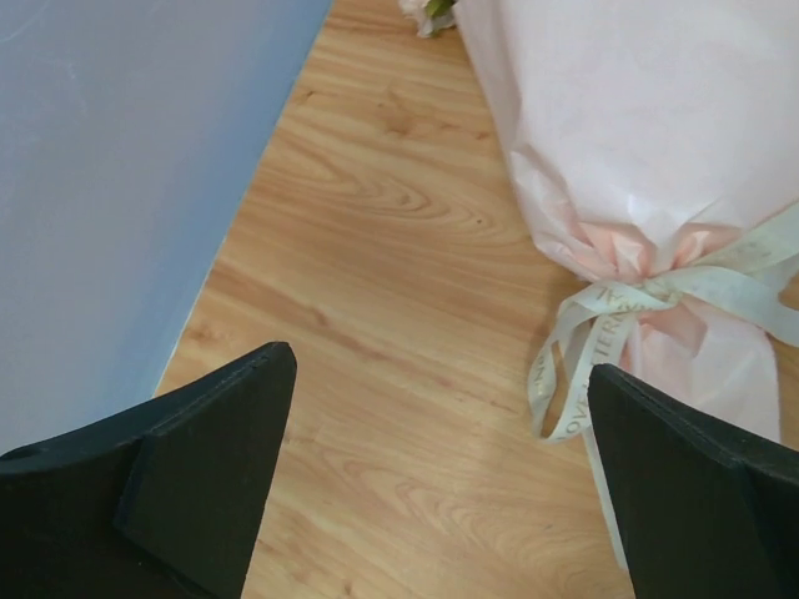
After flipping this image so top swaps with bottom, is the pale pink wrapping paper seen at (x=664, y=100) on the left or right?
Right.
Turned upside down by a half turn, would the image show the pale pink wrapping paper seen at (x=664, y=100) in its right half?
No.
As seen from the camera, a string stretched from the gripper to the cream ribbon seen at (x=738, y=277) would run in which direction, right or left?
Right.
